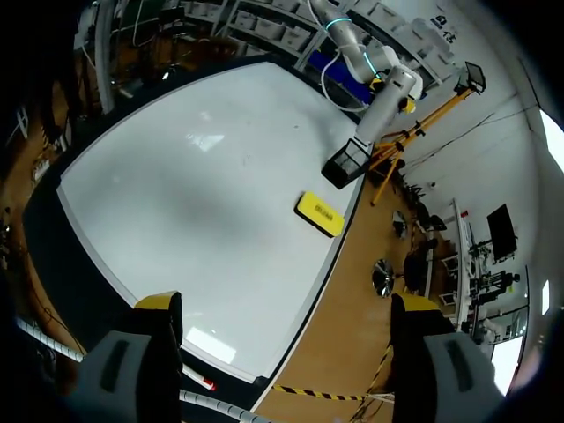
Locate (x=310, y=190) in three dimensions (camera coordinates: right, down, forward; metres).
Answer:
(0.055, -0.057, 0.421)

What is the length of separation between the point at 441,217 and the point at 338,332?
111.52 inches

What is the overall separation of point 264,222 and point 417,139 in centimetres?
259.3

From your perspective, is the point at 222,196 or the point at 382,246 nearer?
the point at 222,196

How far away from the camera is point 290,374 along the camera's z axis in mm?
890

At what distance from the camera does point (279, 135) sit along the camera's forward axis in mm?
447

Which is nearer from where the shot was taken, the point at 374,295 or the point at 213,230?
the point at 213,230

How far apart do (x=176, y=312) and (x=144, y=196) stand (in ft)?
0.924

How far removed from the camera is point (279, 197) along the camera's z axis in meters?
0.378

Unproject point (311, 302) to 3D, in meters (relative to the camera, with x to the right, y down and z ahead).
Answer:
(0.047, 0.166, 0.326)

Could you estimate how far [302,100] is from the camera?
568mm

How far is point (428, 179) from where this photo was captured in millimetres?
2183

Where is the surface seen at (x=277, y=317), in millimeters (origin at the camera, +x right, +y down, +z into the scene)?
(-17, 176, 287)

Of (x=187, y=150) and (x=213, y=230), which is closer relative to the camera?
(x=213, y=230)

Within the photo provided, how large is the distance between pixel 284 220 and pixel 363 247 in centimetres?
140.0

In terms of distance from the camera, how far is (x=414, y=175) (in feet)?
7.520

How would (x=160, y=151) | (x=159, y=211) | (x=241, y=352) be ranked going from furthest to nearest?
(x=160, y=151) > (x=159, y=211) > (x=241, y=352)

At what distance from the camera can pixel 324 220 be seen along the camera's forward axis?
37.9 cm

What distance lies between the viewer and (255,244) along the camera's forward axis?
32.0cm

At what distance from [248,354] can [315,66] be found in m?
2.105

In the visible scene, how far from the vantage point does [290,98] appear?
0.543 meters

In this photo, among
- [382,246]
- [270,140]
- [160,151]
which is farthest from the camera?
[382,246]

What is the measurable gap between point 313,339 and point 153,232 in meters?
1.217
